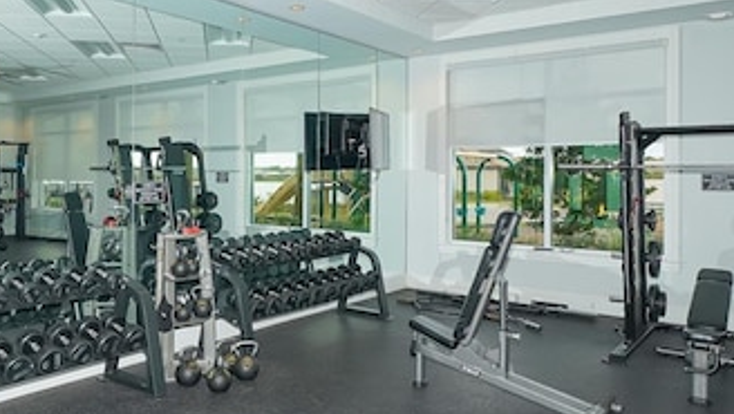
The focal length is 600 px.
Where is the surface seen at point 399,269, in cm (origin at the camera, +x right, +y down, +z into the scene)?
(32, 70, 700)

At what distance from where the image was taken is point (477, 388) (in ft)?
12.4

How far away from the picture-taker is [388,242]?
22.8ft

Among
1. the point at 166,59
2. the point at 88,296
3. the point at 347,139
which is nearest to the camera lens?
the point at 88,296

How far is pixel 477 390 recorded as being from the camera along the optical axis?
3747 millimetres

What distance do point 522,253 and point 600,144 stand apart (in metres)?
1.31

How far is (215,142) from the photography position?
4918 millimetres

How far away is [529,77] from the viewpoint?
625 cm

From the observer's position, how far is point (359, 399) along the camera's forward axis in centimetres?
352

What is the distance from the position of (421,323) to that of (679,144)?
3296mm

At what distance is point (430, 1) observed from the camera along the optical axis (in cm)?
516

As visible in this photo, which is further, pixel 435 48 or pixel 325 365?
pixel 435 48

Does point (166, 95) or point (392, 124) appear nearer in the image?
point (166, 95)

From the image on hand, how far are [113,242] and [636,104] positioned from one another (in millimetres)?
4714

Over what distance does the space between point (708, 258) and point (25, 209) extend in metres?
5.43

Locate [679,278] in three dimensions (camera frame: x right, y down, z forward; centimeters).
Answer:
(267, 60, 567)

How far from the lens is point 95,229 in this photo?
412 cm

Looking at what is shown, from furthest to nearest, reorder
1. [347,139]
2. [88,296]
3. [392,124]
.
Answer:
[392,124] > [347,139] > [88,296]

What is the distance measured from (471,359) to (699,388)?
4.26ft

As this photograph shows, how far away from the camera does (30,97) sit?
12.1 ft

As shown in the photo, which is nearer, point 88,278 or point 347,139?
point 88,278

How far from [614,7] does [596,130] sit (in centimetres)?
120

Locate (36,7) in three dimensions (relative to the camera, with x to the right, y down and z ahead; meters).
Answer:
(-2.25, -1.35, 3.73)
